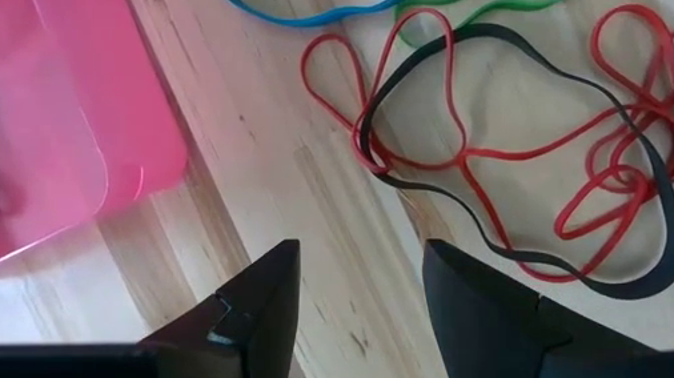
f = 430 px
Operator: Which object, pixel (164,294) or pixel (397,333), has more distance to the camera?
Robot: pixel (164,294)
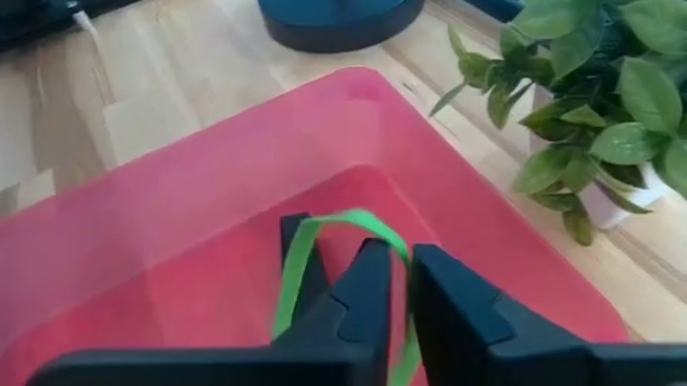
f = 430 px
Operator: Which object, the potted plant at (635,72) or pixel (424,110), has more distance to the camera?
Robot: pixel (424,110)
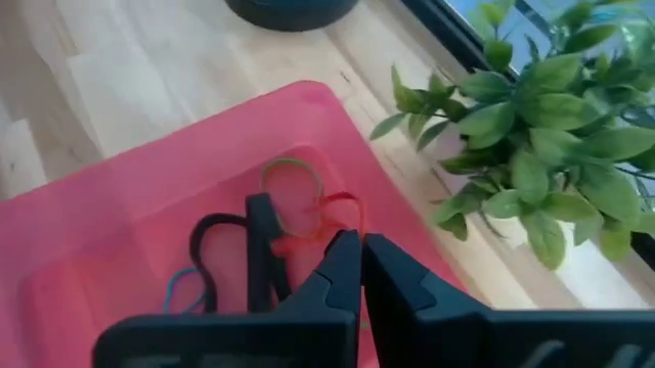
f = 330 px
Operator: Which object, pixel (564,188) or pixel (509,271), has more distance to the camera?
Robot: pixel (509,271)
